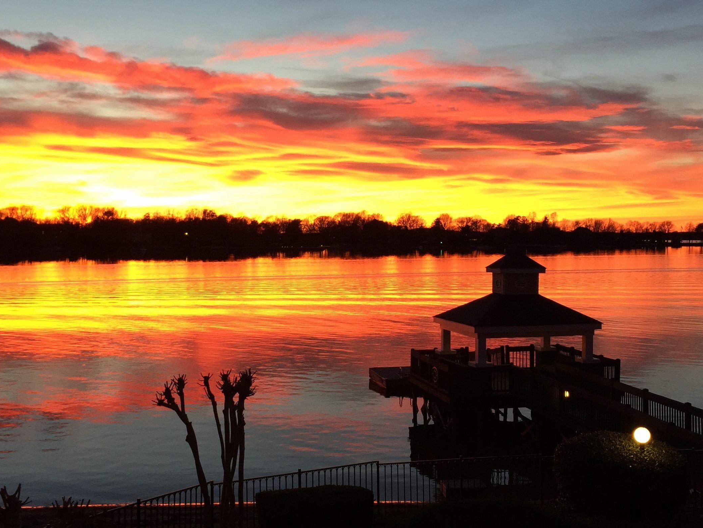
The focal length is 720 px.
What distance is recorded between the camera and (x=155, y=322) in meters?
68.9

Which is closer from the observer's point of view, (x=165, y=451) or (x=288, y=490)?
(x=288, y=490)

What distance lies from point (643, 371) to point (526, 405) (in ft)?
69.1

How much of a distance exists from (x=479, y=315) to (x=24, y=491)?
16.7 metres

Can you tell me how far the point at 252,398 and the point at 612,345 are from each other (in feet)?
94.3

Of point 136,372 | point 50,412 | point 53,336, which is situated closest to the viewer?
point 50,412

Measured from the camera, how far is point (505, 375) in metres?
26.4

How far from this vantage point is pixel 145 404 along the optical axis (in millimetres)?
34803

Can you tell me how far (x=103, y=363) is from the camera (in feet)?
152

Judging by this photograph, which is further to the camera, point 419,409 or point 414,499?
point 419,409

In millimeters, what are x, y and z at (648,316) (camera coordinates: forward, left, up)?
(71085, -28676, -5106)

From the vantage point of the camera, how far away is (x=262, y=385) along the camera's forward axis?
39124 mm

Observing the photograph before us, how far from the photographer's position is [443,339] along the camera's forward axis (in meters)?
30.1

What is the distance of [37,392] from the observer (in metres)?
37.2

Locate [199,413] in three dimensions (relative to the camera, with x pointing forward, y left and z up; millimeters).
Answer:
(33322, 7094, -6988)

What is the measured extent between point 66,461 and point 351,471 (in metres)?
10.4

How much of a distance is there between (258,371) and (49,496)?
21.8 meters

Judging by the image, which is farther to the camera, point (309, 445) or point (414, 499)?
point (309, 445)

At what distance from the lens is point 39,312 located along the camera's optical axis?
75910 millimetres

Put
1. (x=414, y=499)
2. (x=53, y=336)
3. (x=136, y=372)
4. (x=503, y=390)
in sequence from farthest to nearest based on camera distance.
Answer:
(x=53, y=336) → (x=136, y=372) → (x=503, y=390) → (x=414, y=499)

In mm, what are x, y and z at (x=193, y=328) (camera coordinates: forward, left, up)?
(65005, 14455, -5851)

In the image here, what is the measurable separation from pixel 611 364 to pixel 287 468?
12.0 meters

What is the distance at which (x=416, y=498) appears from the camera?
20675 mm
